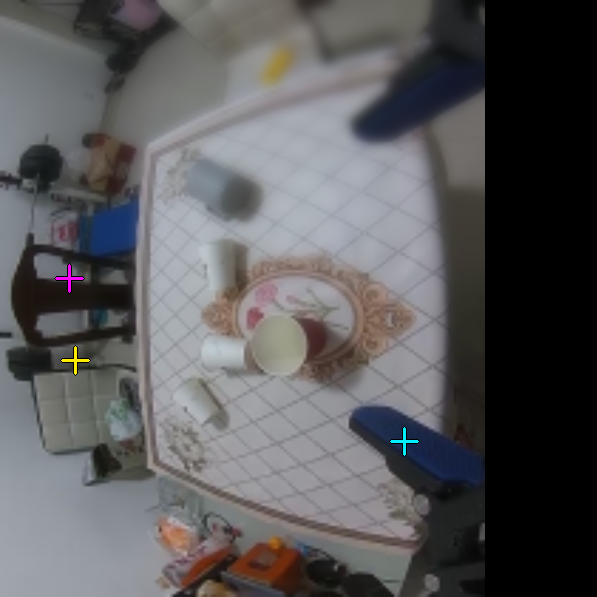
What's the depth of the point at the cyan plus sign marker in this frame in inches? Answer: 3.4 inches.
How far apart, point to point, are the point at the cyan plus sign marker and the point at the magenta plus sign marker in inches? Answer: 98.0 inches.
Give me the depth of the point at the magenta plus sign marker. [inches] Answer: 85.3 inches.
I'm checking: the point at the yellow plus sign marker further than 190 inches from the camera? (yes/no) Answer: No.
